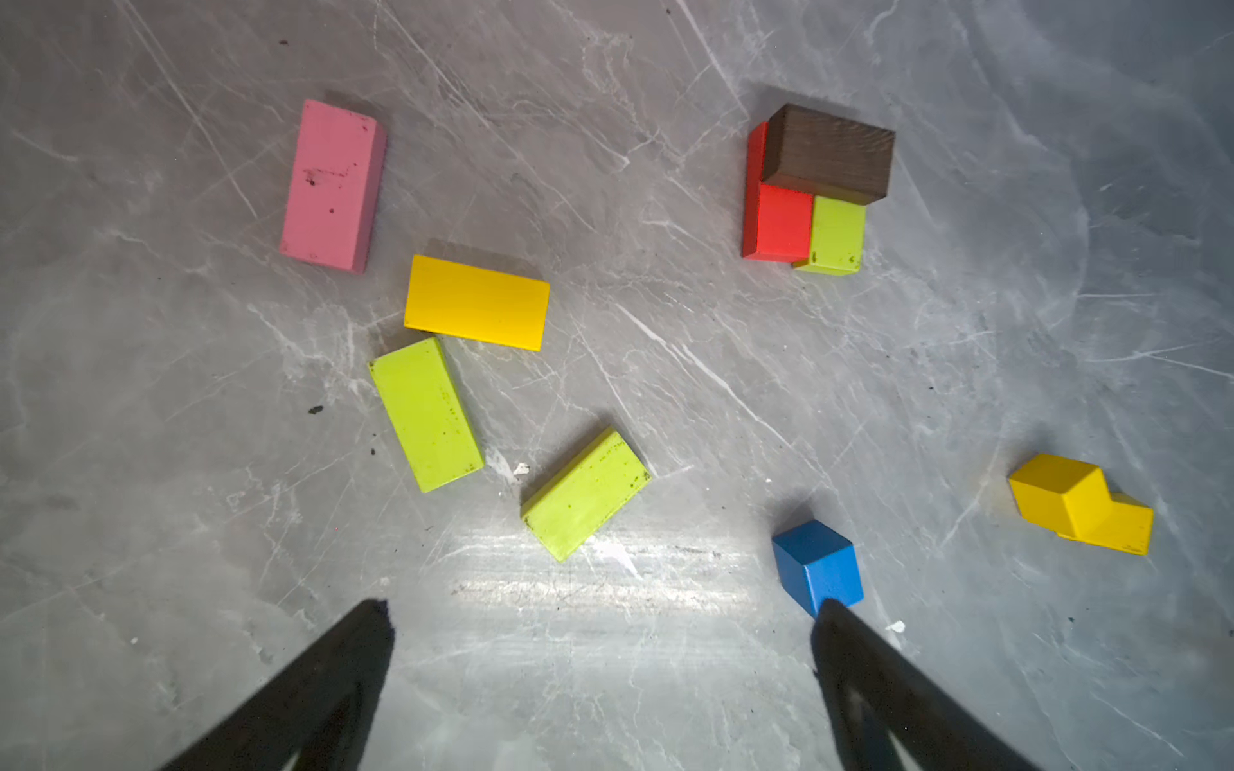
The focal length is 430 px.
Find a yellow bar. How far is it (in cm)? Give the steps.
Location: (476, 302)
Edges: (409, 291), (546, 316)
Apparent span = sqrt((546 - 409)^2 + (316 - 291)^2) = 139 px
Actual span ≈ 6.0 cm
Distance from the camera = focal length * actual span / apparent span = 430 * 6.0 / 139 = 18.6 cm
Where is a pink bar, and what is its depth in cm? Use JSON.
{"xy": [333, 185], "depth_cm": 18.0}
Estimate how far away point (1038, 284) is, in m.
0.266
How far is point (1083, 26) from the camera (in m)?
0.259
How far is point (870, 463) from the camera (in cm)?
25.4
